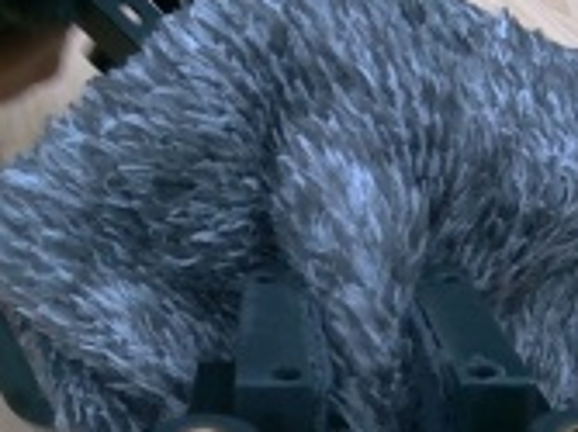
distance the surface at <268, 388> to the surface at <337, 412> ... 1.5 cm.
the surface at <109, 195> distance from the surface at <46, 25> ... 11.0 cm.
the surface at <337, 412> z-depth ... 8.4 cm.
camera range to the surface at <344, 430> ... 8.3 cm.
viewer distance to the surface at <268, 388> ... 7.2 cm.
